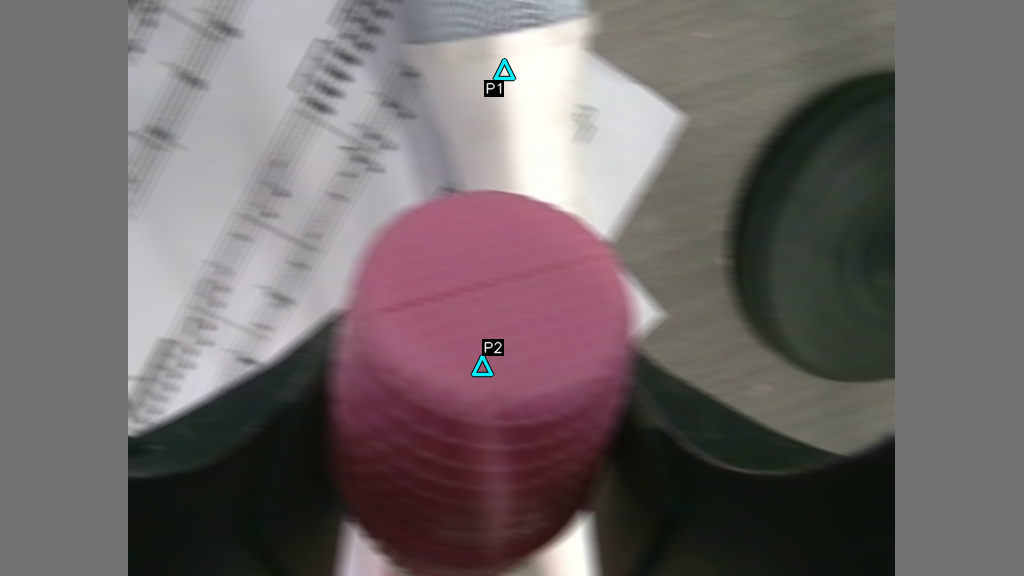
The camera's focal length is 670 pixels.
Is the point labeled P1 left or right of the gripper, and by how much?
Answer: 0.3 inches to the right.
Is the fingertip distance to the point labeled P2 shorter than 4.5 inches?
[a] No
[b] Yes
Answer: b
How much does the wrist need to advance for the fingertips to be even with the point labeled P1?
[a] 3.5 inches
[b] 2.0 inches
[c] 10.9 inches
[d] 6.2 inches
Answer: b
